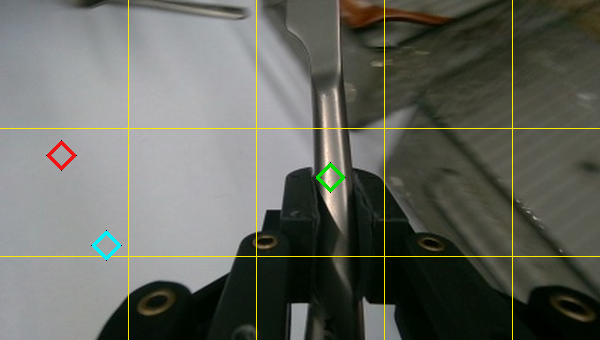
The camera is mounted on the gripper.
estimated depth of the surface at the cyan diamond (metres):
0.185
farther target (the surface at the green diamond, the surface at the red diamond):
surface at the red diamond
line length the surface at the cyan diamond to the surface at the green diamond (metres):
0.163
